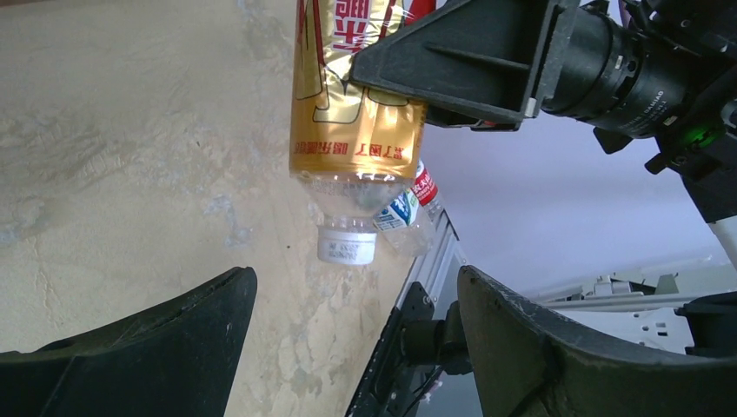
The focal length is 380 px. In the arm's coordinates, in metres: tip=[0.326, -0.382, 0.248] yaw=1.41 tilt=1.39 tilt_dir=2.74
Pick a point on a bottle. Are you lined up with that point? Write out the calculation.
Bottle: at (402, 221)
Spot straight below the gripper: (119, 322)
Gap right in the picture ≈ 0.305 m
Gap up in the picture ≈ 0.170 m
Picture right, in the arm's axes = (cos(yaw), sin(yaw)) = (cos(1.41), sin(1.41)) = (0.160, 0.987)
Picture up, in the arm's axes = (-sin(yaw), cos(yaw)) = (-0.987, 0.160)
Move = gap right × picture right + gap up × picture up = 0.305 × (0.160, 0.987) + 0.170 × (-0.987, 0.160) = (-0.119, 0.328) m
Target = tip + move = (0.326, -0.382) + (-0.119, 0.328) = (0.207, -0.054) m
Distance to move = √((-0.119)² + 0.328²) = 0.349 m
Lined up (within 0.02 m)? 0.349 ≥ 0.02, so no
